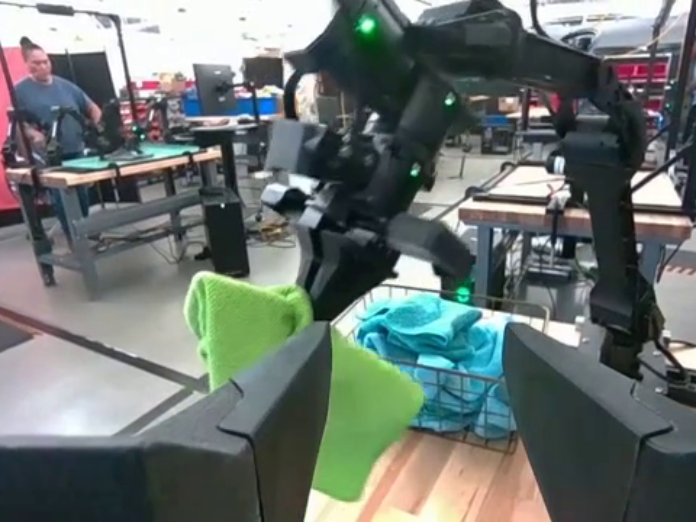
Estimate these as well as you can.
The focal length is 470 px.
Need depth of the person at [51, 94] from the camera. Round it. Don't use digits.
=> three hundred sixty centimetres
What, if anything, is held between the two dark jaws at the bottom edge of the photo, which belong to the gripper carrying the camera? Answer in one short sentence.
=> The gripper's jaws are open and hold nothing between them.
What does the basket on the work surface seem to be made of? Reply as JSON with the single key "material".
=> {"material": "metal wire"}
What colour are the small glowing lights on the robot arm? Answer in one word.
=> Green
